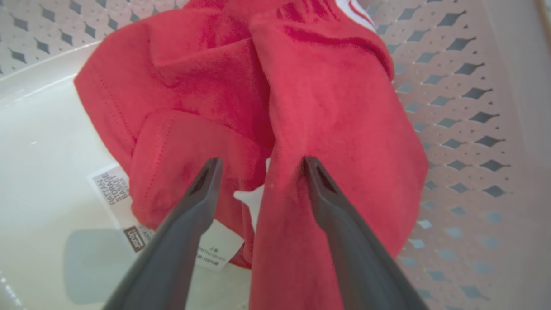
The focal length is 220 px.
(1) distance camera the cream perforated plastic basket at [456, 128]
[cm] Round it.
Solution: The cream perforated plastic basket at [456, 128] sits about 11 cm away.
(2) How far is the red white-striped fabric garment at [334, 105] from where the picture was taken? [cm] Round it.
Solution: The depth is 11 cm.
(3) camera to the point at [383, 187] distance pls
[cm] Round it.
Solution: The point at [383, 187] sits about 11 cm away.
